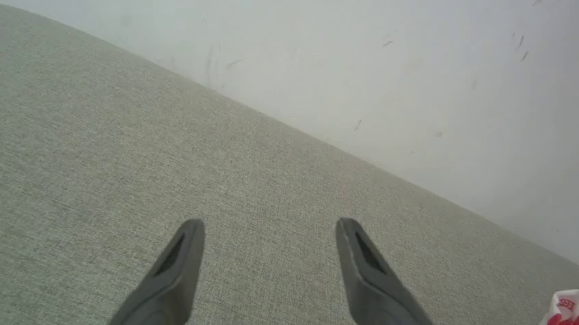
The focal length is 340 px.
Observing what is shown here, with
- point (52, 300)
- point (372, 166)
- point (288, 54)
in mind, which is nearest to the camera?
point (52, 300)

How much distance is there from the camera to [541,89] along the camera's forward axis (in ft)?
1.679

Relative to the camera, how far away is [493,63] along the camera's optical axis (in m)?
0.506

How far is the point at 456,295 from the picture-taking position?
280 mm

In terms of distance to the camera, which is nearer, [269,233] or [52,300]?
[52,300]

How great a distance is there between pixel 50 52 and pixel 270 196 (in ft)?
0.884

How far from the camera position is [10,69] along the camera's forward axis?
0.292 m

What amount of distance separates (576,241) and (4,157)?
862 mm

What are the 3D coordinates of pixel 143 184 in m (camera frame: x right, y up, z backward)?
(-0.104, -0.016, -0.235)

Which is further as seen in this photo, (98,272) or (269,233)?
(269,233)

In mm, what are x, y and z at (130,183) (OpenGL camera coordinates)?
(-111, -15, -233)

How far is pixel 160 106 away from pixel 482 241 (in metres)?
0.390

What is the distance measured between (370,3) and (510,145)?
323mm

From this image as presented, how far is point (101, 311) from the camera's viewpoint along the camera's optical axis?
0.525ft

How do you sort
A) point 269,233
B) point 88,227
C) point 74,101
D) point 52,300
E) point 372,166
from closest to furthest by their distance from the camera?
1. point 52,300
2. point 88,227
3. point 269,233
4. point 74,101
5. point 372,166

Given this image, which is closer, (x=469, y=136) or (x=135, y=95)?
(x=135, y=95)

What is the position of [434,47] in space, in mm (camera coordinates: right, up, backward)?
(209, 166, -509)

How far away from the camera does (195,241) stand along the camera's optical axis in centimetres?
9.1

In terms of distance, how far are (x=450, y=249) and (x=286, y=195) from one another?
7.33 inches

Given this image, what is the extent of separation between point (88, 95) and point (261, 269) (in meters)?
0.224

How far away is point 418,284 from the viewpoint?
26.9 cm

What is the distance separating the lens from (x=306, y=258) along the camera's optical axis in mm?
240

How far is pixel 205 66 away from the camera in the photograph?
57.1 centimetres
